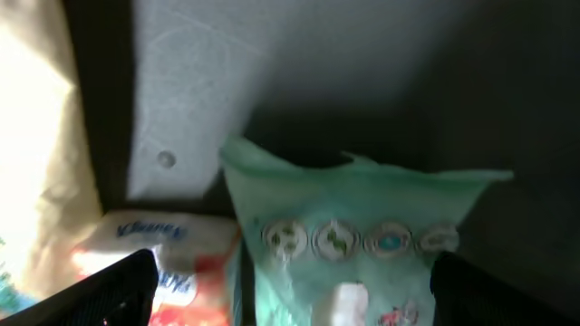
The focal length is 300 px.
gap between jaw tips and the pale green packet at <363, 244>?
about 2.5 cm
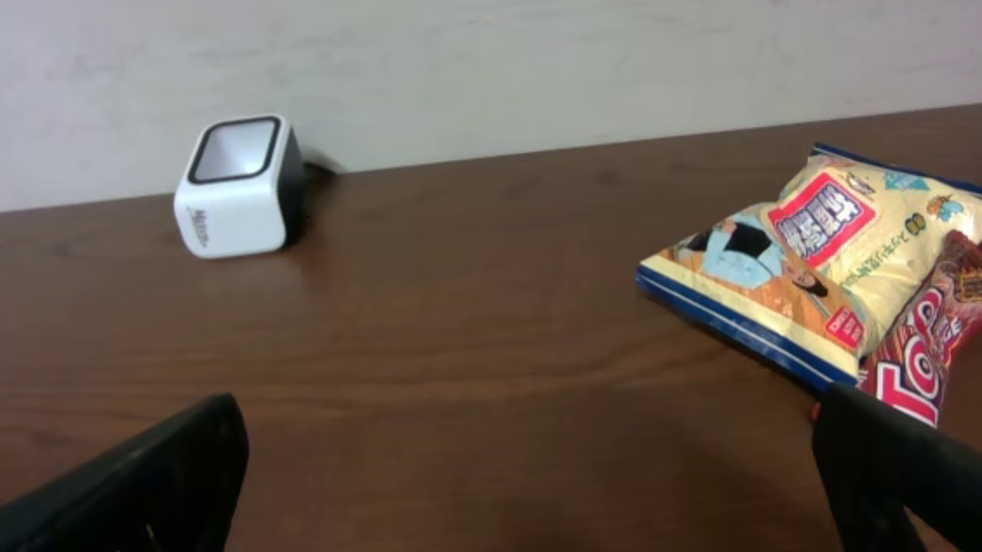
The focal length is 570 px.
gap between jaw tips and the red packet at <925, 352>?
about 28.4 cm
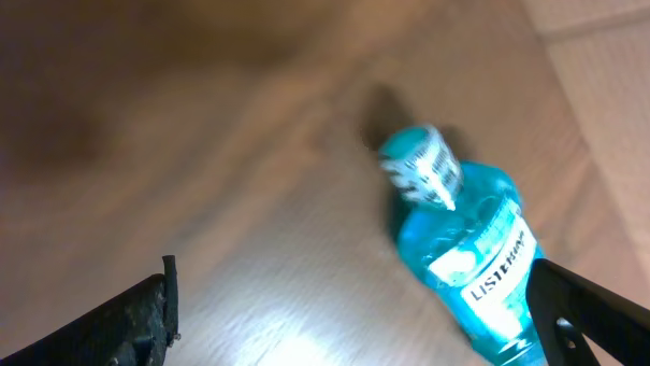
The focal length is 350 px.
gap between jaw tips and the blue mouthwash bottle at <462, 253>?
about 11.2 cm
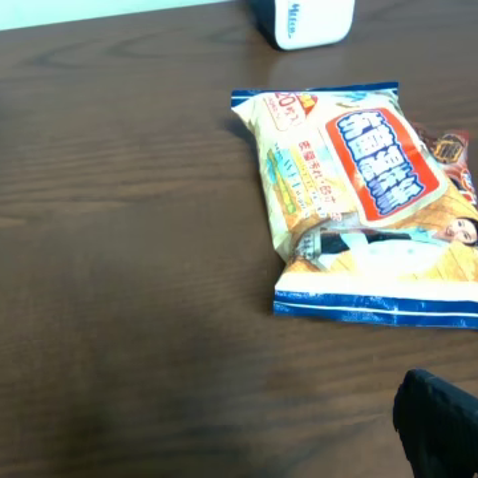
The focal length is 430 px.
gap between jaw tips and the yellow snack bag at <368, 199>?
about 19.8 cm
